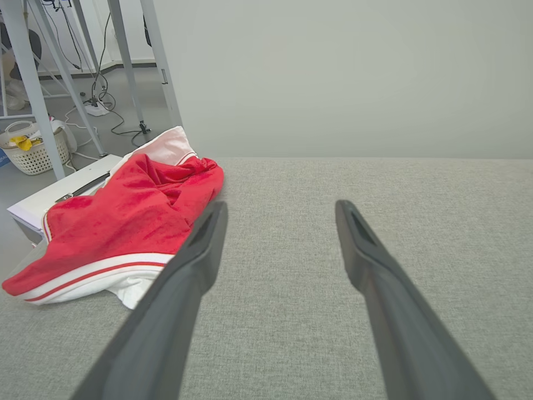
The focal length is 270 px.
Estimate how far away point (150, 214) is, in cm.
24.8
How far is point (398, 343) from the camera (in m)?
0.061
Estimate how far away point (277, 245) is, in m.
0.276
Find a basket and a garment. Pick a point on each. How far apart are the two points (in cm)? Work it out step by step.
Basket: at (30, 160), depth: about 99.1 cm
Garment: at (117, 231), depth: about 23.6 cm
Offset in the image plane: about 78.7 cm
Depth offset = 99.1 - 23.6 = 75.5 cm
Straight-line distance = sqrt(offset in the image plane^2 + depth offset^2) = sqrt(78.7^2 + 75.5^2) = 109.1 cm
